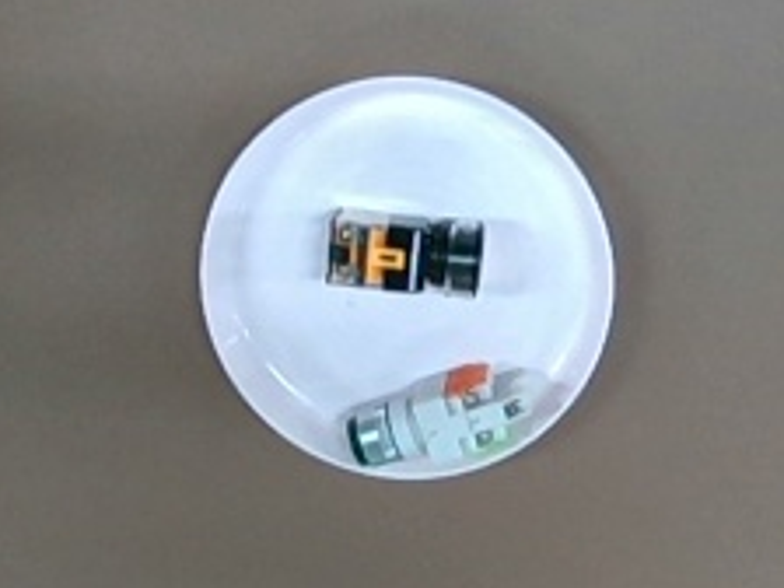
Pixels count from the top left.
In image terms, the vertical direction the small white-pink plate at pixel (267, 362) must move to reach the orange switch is up.
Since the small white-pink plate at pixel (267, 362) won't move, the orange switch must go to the left in the image to meet it.
